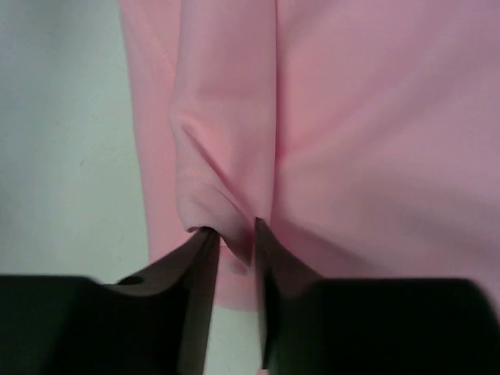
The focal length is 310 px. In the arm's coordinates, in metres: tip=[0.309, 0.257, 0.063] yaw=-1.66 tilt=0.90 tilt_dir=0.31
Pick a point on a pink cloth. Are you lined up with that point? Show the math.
Pink cloth: pixel (339, 121)
Where the gripper would land if it went straight down: (237, 226)
Error right in the picture: about 0.038 m
Error up in the picture: about 0.055 m
Picture right, in the arm's axes = (cos(yaw), sin(yaw)) = (cos(-1.66), sin(-1.66)) = (-0.089, -0.996)
Picture up, in the arm's axes = (-sin(yaw), cos(yaw)) = (0.996, -0.089)
Move = error right * picture right + error up * picture up = 0.038 * (-0.089, -0.996) + 0.055 * (0.996, -0.089) = (0.051, -0.043) m
Goal = tip + move = (0.309, 0.257) + (0.051, -0.043) = (0.360, 0.214) m
Length of the move = sqrt(0.051^2 + (-0.043)^2) = 0.067 m
Lined up (within 0.02 m)? 0.067 >= 0.02, so no
